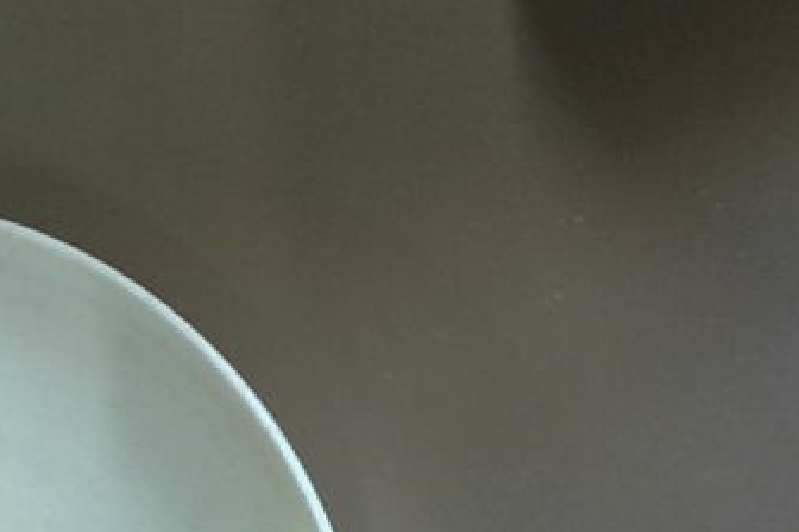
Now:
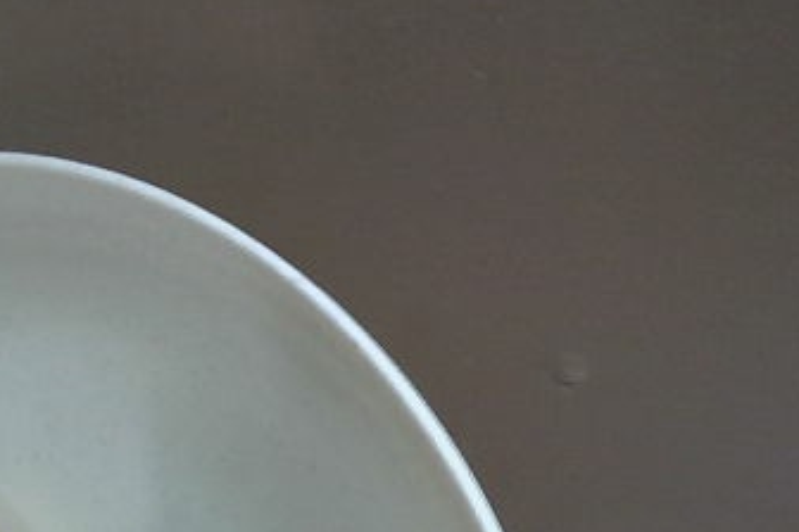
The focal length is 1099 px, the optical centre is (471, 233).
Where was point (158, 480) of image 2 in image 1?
out of view
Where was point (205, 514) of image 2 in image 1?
out of view
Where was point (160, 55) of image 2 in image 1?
out of view
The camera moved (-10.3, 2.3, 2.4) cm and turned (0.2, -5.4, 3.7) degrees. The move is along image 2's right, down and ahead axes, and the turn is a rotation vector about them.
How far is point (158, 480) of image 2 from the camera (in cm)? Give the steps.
Match in image 1: out of view, so can't triangulate
Estimated depth ≈ 19.3 cm
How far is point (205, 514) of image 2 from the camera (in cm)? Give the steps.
Match in image 1: out of view, so can't triangulate
Estimated depth ≈ 19.1 cm
